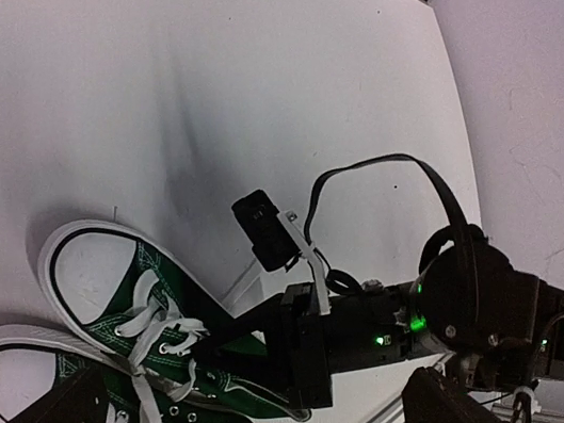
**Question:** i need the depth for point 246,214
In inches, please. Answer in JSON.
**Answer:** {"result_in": 9.8}

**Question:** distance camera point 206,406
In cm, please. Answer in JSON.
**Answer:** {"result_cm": 25.7}

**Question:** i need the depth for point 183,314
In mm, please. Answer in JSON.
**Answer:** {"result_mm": 273}

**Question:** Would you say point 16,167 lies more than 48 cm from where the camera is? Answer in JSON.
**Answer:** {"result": false}

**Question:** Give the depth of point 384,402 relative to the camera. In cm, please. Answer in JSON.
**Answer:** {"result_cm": 47.1}

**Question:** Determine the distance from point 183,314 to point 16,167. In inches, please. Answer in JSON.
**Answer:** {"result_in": 6.9}

